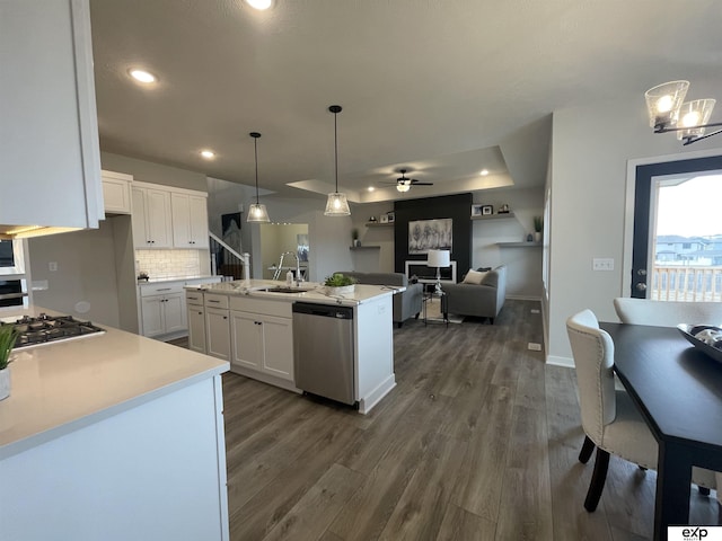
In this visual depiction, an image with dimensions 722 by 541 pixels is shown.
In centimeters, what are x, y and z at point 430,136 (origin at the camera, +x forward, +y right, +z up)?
(383, 86, 166)

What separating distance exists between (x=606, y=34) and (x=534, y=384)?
8.94ft

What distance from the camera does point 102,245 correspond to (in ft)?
13.9

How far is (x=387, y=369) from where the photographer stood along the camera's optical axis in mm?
2779

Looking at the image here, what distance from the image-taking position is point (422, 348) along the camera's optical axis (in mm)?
3902

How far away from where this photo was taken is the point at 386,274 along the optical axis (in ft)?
16.0

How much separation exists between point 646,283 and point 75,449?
13.5ft

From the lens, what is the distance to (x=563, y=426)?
86.3 inches

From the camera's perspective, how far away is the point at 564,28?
194cm

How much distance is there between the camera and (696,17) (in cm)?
186

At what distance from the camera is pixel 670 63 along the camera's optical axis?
2328mm

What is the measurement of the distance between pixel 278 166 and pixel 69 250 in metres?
2.98

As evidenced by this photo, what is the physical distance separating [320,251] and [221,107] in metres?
5.43

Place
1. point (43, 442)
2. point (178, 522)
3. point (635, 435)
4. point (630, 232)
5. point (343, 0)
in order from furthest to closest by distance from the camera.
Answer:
point (630, 232) > point (343, 0) > point (635, 435) > point (178, 522) > point (43, 442)

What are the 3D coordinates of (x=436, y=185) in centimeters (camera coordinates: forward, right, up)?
(766, 187, 212)

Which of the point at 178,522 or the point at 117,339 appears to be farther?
the point at 117,339

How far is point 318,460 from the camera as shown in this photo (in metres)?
1.89

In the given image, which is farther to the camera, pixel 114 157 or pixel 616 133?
pixel 114 157

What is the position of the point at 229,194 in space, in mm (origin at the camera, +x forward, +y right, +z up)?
(8320, -3552, 2058)

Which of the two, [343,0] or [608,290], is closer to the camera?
[343,0]

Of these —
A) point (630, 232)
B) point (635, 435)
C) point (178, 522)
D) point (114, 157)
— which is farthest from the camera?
point (114, 157)

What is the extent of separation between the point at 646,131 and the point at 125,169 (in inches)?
239

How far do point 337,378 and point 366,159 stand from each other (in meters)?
3.49
